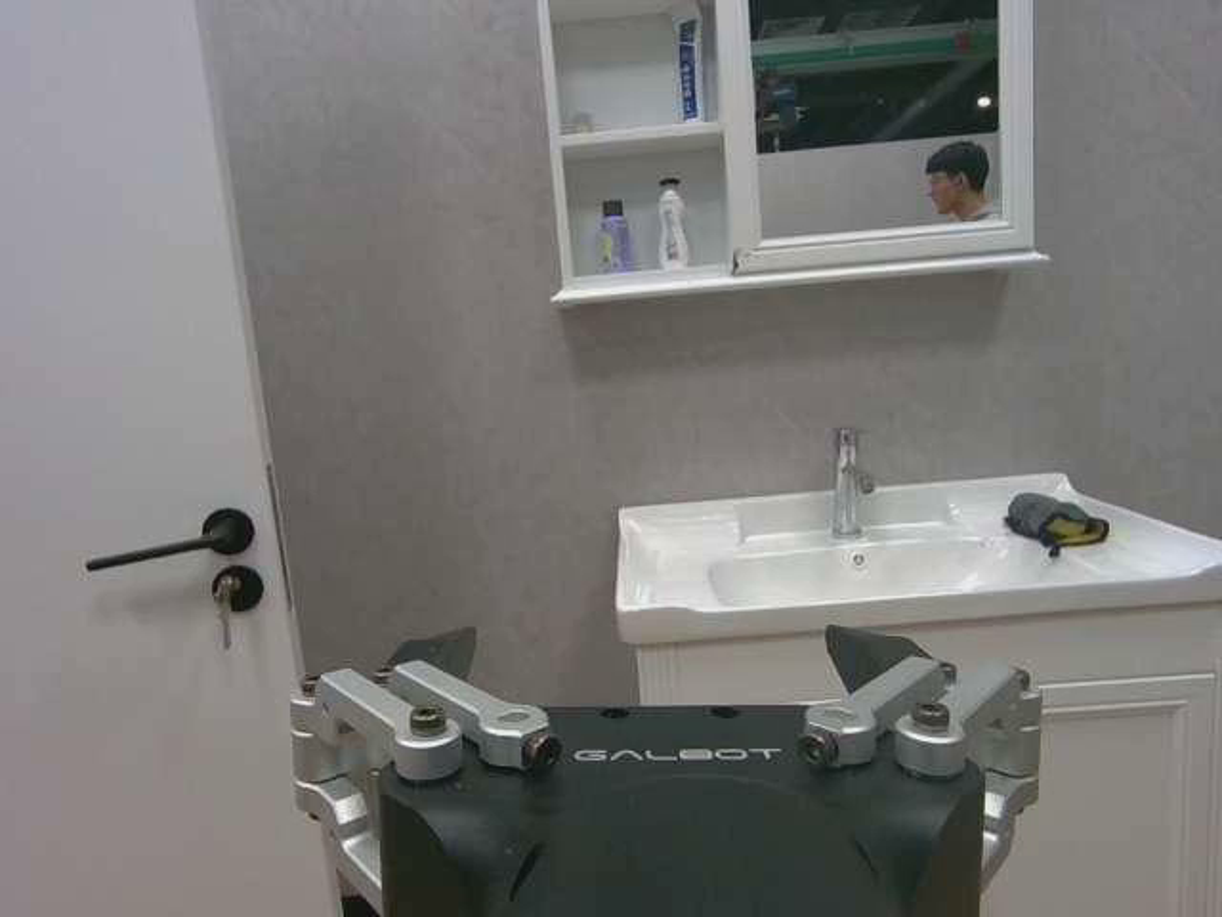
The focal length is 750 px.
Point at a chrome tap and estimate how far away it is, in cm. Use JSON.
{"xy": [854, 482], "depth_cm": 127.7}
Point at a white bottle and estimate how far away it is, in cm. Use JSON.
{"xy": [673, 243], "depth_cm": 122.8}
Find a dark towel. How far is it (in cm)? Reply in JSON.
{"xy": [1058, 524], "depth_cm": 115.5}
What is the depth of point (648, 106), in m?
1.256
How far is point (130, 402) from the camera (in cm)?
79.6
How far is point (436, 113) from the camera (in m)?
1.281
